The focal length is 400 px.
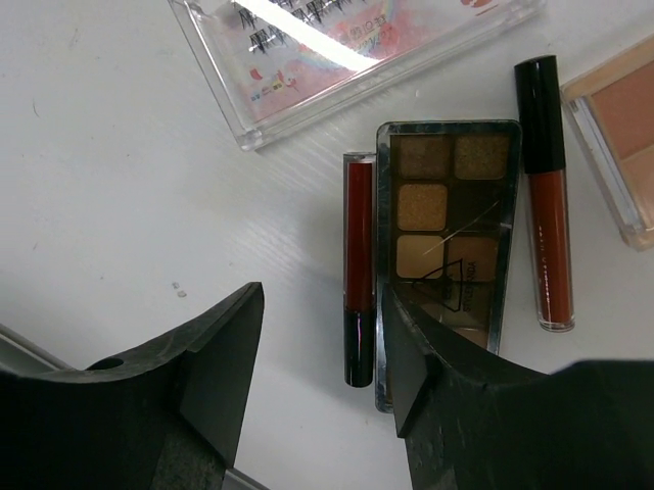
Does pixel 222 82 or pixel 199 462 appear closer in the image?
pixel 199 462

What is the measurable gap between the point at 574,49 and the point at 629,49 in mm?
17

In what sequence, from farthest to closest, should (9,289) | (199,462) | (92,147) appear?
(9,289), (92,147), (199,462)

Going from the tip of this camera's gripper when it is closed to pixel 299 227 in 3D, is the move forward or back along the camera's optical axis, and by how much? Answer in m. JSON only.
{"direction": "forward", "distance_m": 0.025}

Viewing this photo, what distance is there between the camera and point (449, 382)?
0.060 m

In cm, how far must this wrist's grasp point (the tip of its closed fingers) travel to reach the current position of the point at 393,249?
3.8

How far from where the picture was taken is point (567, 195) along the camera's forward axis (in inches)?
6.01

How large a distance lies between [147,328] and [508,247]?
0.580 feet

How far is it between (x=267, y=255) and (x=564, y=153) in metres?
0.127

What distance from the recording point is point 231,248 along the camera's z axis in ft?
0.600

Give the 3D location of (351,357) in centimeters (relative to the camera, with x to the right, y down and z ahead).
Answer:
(0.7, 5.2, 17.9)

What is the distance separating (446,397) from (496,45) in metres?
0.128

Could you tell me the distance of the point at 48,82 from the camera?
0.172 metres

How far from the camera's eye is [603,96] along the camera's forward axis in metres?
0.140

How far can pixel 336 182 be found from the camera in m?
0.166

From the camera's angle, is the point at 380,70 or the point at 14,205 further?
the point at 14,205

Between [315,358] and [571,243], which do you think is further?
[315,358]

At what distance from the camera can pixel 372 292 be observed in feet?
0.562

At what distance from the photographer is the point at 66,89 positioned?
0.172 meters

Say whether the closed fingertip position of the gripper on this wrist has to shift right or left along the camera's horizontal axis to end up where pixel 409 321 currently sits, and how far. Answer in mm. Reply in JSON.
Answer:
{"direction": "right", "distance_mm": 25}

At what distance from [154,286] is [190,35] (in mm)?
115

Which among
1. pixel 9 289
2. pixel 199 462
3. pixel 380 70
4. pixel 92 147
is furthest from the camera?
pixel 9 289

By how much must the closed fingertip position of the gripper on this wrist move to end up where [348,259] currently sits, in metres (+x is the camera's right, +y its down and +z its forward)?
(0.011, -0.012, 0.019)

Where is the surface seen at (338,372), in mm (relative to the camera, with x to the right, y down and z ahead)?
(1, 63, 194)

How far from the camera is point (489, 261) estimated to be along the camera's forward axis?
0.528ft

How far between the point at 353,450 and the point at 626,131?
0.189 m

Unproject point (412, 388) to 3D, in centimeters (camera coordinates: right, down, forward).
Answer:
(1.7, 3.2, 8.8)
